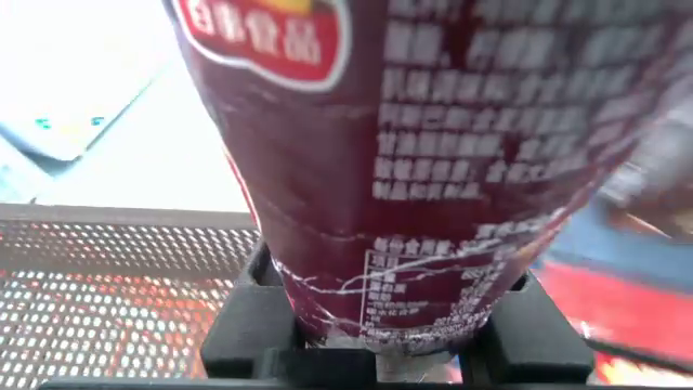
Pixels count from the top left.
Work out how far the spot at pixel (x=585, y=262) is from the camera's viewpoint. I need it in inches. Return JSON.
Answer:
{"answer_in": 8.4}
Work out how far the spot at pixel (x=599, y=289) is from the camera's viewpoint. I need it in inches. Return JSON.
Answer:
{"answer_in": 8.4}
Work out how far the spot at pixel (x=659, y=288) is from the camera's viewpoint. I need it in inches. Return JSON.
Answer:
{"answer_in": 8.1}
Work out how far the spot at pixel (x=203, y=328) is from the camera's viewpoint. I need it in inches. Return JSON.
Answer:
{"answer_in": 13.1}
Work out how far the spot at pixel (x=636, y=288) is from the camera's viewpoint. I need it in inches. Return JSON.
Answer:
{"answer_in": 8.2}
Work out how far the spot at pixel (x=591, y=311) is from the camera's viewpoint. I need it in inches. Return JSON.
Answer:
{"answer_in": 8.5}
